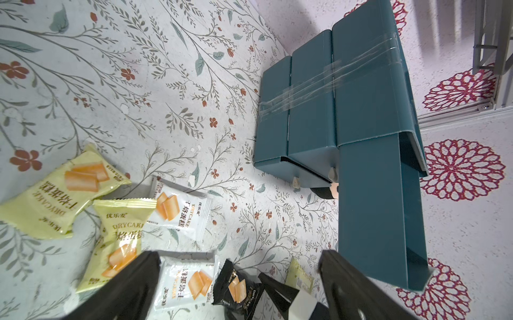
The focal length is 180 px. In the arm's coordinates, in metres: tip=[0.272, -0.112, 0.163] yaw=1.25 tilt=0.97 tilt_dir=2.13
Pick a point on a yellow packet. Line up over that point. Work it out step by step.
Yellow packet: at (41, 211)
Where the gripper would land: (151, 228)
Gap right in the image ≈ -0.088 m
Gap up in the image ≈ 0.021 m
Image right, in the arm's axes = (cos(yaw), sin(yaw)) = (cos(1.25), sin(1.25)) = (0.315, 0.949)
Image up, in the arm's axes = (-sin(yaw), cos(yaw)) = (-0.949, 0.315)
Move = gap right × image right + gap up × image up = -0.088 × (0.315, 0.949) + 0.021 × (-0.949, 0.315) = (-0.048, -0.077) m
New position = tip + move = (0.272, -0.112) + (-0.048, -0.077) = (0.224, -0.189) m
Length of the move = √((-0.048)² + (-0.077)²) = 0.091 m
Already lined up (within 0.02 m)? 0.091 ≥ 0.02, so no
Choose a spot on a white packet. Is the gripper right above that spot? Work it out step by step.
White packet: at (187, 274)
Where the gripper would land: (151, 228)
Gap right in the image ≈ 0.042 m
Gap up in the image ≈ -0.050 m
Image right, in the arm's axes = (cos(yaw), sin(yaw)) = (cos(1.25), sin(1.25)) = (0.315, 0.949)
Image up, in the arm's axes = (-sin(yaw), cos(yaw)) = (-0.949, 0.315)
Move = gap right × image right + gap up × image up = 0.042 × (0.315, 0.949) + (-0.050) × (-0.949, 0.315) = (0.061, 0.024) m
New position = tip + move = (0.272, -0.112) + (0.061, 0.024) = (0.333, -0.088) m
Length of the move = √(0.061² + 0.024²) = 0.066 m
Lined up (within 0.02 m)? 0.066 ≥ 0.02, so no
